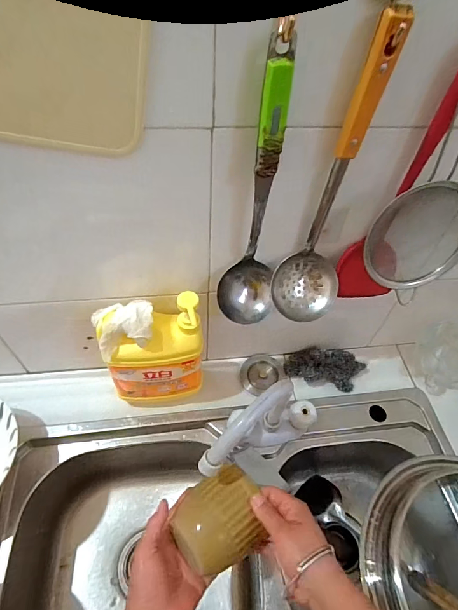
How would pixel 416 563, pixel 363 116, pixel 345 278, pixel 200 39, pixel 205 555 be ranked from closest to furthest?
pixel 200 39 < pixel 363 116 < pixel 205 555 < pixel 345 278 < pixel 416 563

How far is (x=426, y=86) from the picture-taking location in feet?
1.163

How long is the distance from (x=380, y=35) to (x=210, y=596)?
2.638 ft

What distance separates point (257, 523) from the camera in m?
0.402

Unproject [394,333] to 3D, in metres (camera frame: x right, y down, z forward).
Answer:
(0.338, 0.058, 0.738)

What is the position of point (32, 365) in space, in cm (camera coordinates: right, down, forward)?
(-36.6, 11.2, 67.5)

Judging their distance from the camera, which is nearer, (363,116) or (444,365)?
(363,116)

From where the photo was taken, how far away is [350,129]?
0.345 metres

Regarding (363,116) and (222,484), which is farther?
(222,484)

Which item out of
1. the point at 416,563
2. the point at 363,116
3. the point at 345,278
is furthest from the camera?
the point at 416,563

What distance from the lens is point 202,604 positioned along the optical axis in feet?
2.005

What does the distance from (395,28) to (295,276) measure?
29.7 centimetres

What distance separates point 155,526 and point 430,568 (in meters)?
0.565

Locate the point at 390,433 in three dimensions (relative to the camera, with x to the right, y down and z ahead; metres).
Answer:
(0.286, 0.226, 0.638)

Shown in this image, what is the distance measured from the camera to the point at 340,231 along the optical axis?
478 mm

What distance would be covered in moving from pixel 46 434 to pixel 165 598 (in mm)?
343

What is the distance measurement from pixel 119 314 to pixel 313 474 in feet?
1.731

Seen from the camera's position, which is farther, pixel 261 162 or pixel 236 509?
pixel 236 509

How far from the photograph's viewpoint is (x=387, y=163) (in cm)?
41.3

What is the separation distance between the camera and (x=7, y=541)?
0.522m

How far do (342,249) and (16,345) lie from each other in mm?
586

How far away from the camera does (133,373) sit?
0.544 meters

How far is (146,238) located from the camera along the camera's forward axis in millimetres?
494
